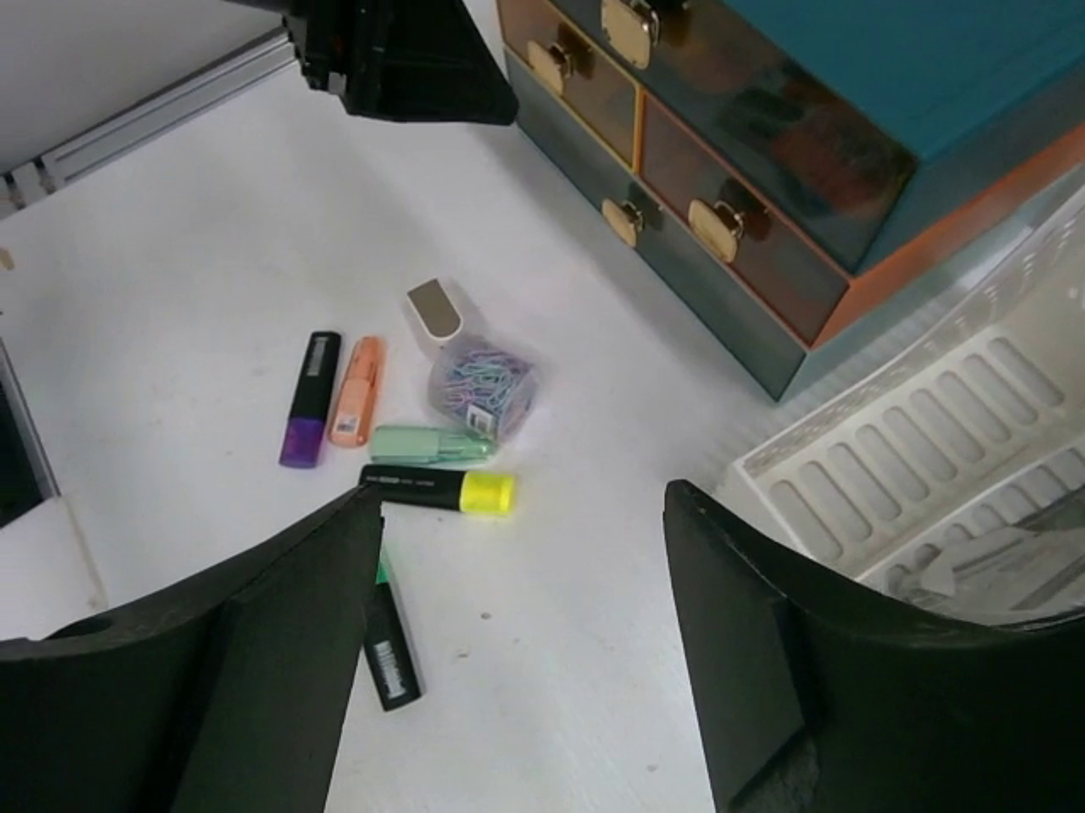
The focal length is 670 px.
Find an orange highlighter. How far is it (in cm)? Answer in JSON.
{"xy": [360, 390], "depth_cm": 47.3}
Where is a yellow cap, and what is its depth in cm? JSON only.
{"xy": [487, 492], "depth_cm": 43.2}
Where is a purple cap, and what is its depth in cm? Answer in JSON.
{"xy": [302, 439], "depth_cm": 45.9}
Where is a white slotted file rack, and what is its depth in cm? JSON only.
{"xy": [962, 439], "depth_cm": 43.1}
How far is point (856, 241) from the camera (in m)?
0.296
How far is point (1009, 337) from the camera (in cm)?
45.4
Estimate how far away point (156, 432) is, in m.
0.487
